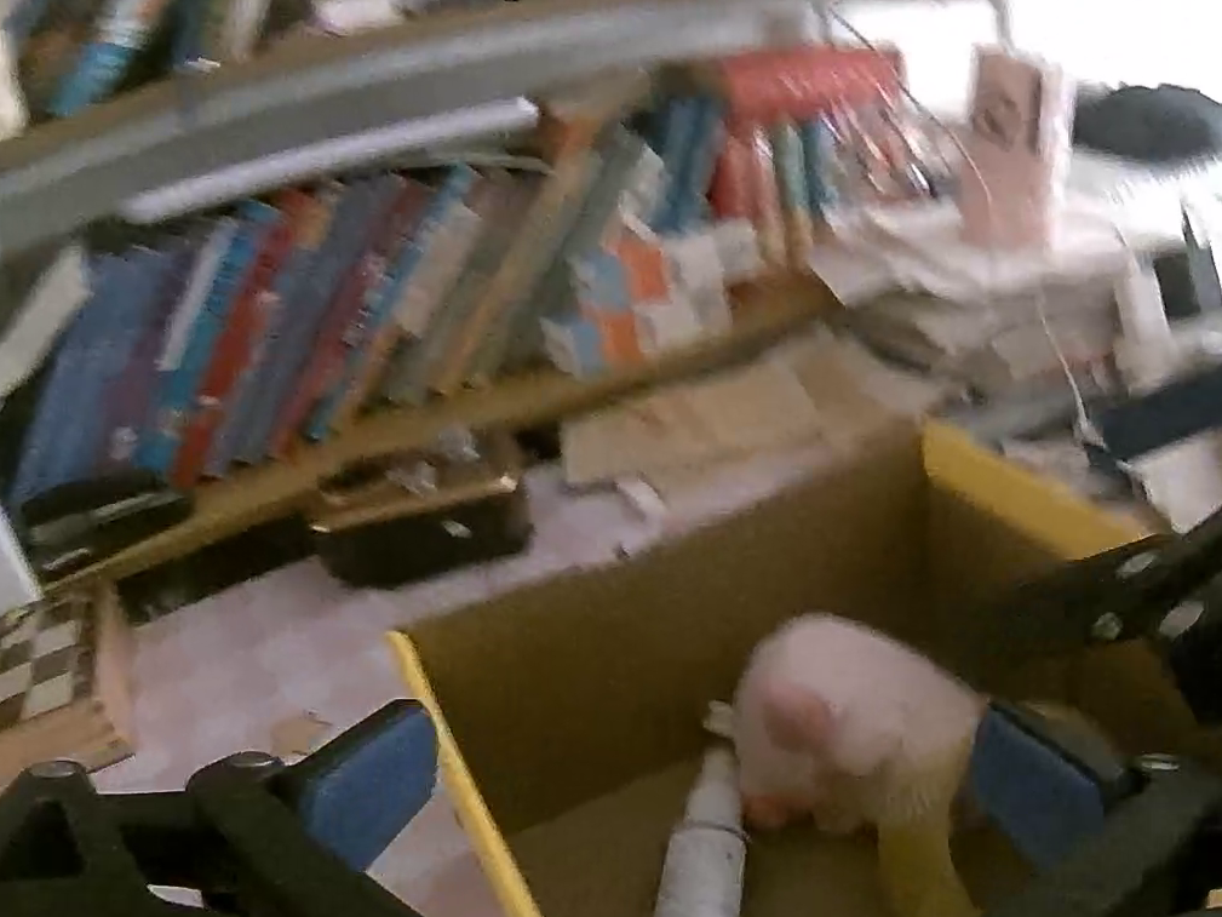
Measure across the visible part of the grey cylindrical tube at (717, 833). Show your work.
Physical span: about 2.7 cm
Opposite edges: (672, 828), (745, 837)
Span in pixels = sqrt((745 - 672)^2 + (837 - 828)^2) = 74 px
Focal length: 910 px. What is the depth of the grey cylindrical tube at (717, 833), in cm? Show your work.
Depth = focal length * physical span / span in pixels = 910 * 2.7 / 74 = 33.2 cm
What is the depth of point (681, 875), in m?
0.299
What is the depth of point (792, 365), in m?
0.733
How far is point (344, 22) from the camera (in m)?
0.503
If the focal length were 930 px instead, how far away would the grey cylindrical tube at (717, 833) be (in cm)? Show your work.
Depth = focal length * physical span / span in pixels = 930 * 2.7 / 74 = 33.9 cm
